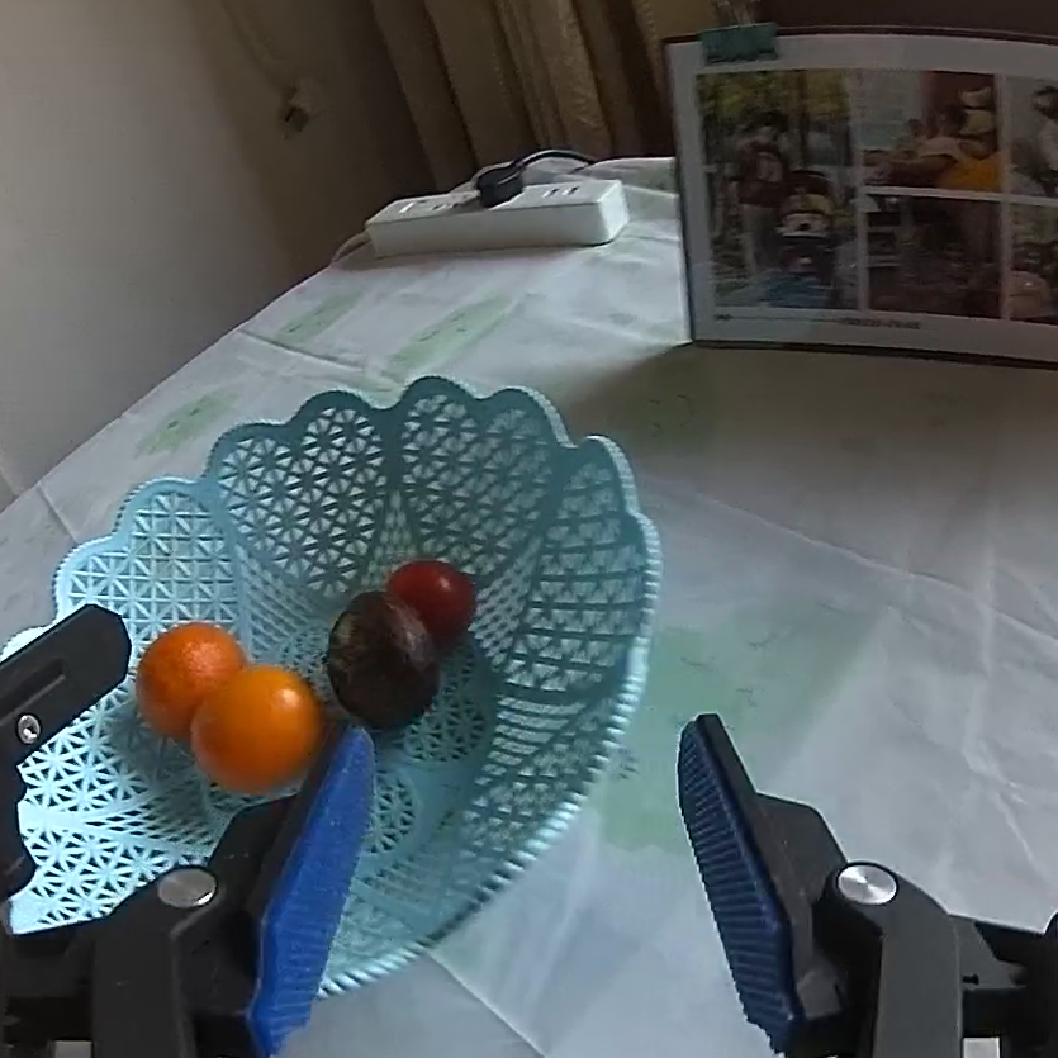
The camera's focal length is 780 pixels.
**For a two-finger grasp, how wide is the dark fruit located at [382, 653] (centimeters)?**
roughly 3.7 cm

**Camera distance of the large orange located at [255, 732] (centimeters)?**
roughly 20.6 cm

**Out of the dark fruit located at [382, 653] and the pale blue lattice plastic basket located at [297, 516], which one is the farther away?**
the pale blue lattice plastic basket

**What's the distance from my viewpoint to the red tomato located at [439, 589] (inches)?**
roughly 9.4 in

